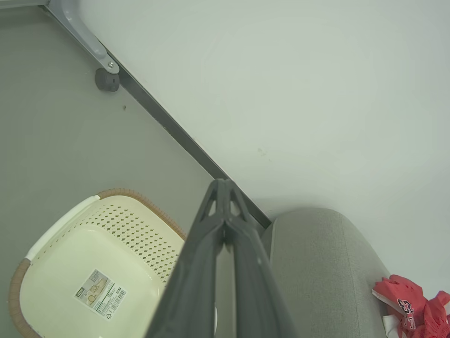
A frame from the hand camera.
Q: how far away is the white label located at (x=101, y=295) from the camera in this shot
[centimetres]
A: 42.5
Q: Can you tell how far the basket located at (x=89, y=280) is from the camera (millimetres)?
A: 421
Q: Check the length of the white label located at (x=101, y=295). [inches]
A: 3.2
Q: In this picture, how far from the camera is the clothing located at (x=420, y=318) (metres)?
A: 0.463
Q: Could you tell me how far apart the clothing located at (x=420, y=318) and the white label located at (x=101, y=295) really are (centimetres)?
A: 66.5
